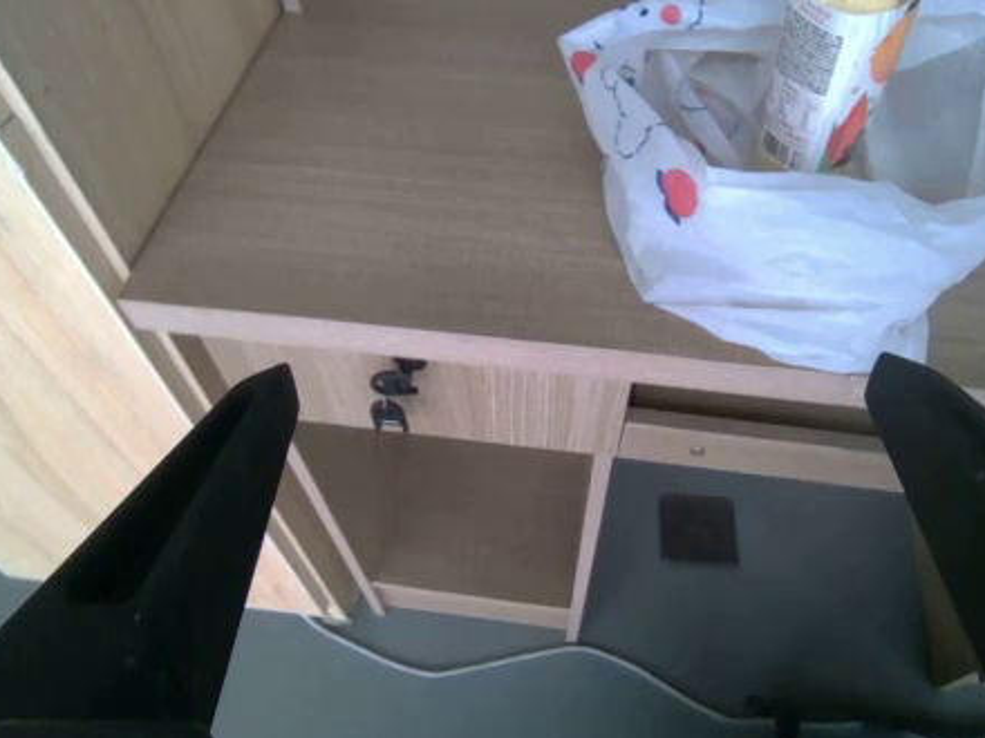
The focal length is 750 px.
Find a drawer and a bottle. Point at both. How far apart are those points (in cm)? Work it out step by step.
Drawer: at (498, 405), depth ≈ 52.0 cm
Bottle: at (847, 43), depth ≈ 41.2 cm
Difference across the image ≈ 28.1 cm
Depth difference = 52.0 - 41.2 = 10.8 cm
Straight-line distance = √(difference across the image² + depth difference²) = √(28.1² + 10.8²) = 30.1 cm
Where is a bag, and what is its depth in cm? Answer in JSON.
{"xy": [807, 260], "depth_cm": 37.6}
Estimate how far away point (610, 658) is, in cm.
103.1
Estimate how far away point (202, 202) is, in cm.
49.9
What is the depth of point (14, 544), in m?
0.910
